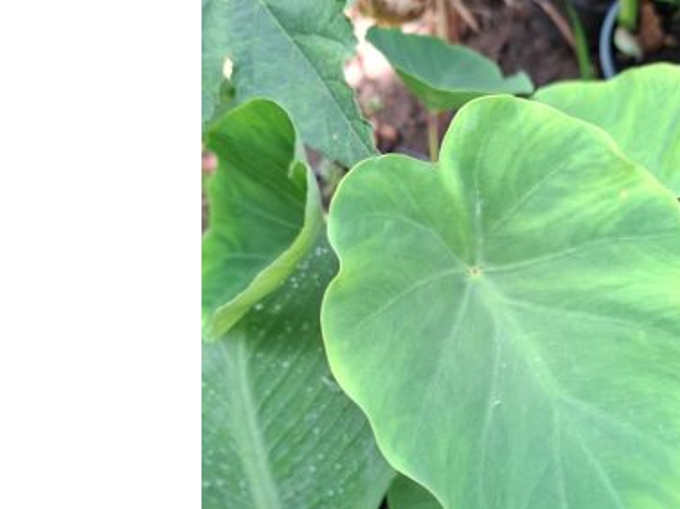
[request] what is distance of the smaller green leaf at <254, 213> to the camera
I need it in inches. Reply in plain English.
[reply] Measured from the camera, the smaller green leaf at <254, 213> is 42.1in away.
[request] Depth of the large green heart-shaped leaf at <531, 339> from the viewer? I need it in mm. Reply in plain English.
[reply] Measured from the camera, the large green heart-shaped leaf at <531, 339> is 901mm away.
